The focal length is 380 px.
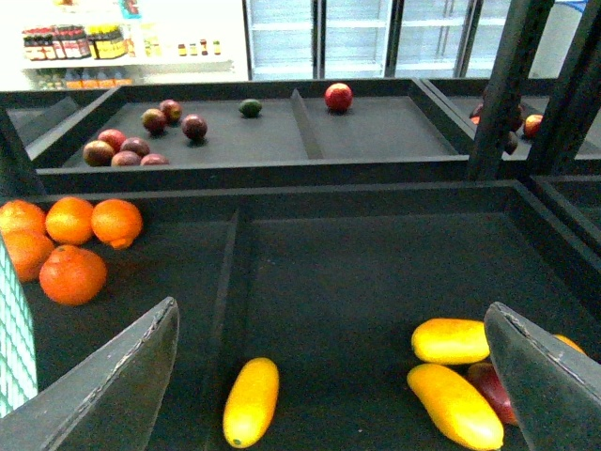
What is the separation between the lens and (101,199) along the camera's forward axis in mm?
798

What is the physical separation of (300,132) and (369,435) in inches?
37.94

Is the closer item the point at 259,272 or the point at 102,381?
the point at 102,381

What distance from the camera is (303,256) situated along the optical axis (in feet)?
2.436

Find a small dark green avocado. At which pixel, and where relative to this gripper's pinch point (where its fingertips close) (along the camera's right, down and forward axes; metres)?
[251,108], offset (-0.186, -0.459, 1.241)

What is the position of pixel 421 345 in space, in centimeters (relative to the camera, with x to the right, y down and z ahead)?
(17.0, 16.3, 52.5)

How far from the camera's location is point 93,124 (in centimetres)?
127.4

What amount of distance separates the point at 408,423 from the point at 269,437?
17.5cm

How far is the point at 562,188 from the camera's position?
818 mm

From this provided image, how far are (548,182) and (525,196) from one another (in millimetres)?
78

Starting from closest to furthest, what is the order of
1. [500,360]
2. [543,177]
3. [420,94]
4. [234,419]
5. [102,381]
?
1. [102,381]
2. [500,360]
3. [234,419]
4. [543,177]
5. [420,94]

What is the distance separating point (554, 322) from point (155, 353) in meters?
0.684

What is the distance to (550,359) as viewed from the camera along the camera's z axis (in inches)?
3.03

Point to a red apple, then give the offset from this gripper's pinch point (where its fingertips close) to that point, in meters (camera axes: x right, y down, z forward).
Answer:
(338,96), offset (0.128, -0.506, 1.251)

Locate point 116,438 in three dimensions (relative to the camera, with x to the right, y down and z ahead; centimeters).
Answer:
(-3.6, 4.1, 7.3)

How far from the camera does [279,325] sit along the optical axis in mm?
603

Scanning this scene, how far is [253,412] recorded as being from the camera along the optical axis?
0.444m

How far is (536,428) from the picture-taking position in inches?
3.24

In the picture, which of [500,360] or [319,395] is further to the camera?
[319,395]
